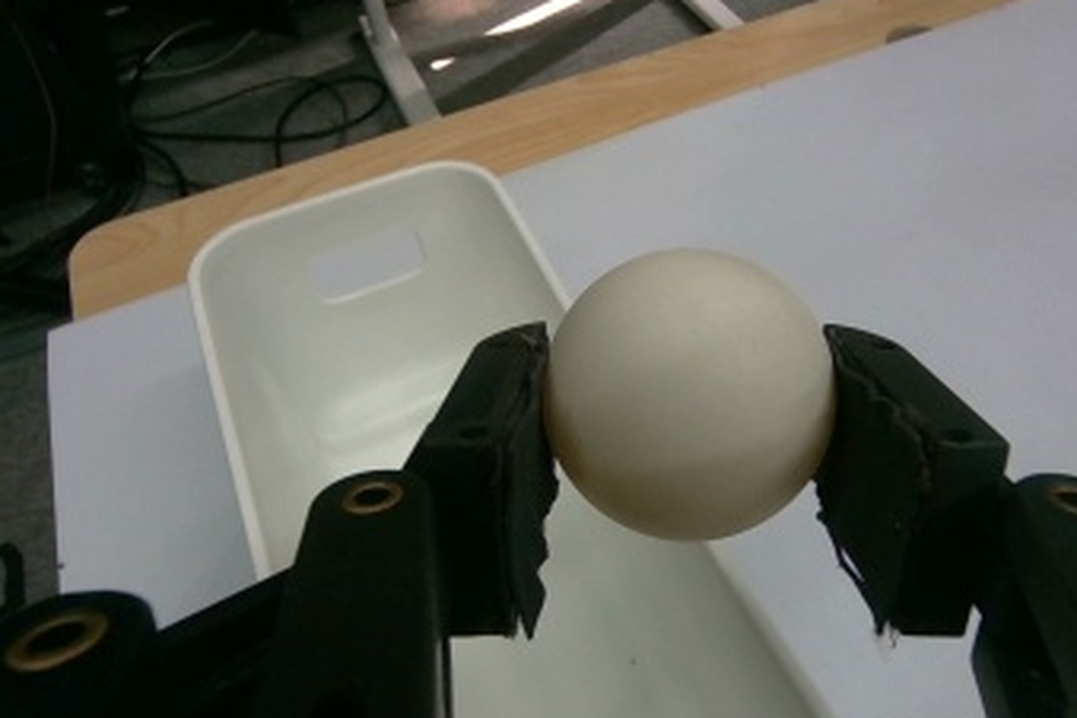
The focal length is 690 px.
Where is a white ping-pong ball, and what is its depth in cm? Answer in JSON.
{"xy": [690, 379], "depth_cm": 8.3}
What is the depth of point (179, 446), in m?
0.28
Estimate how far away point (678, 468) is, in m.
0.08
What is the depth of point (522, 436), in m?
0.08
